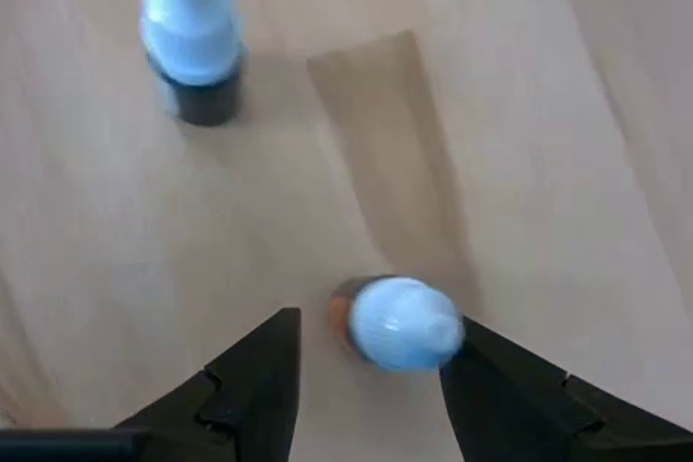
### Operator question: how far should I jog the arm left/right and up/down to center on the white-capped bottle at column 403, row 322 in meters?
right by 0.002 and up by 0.016

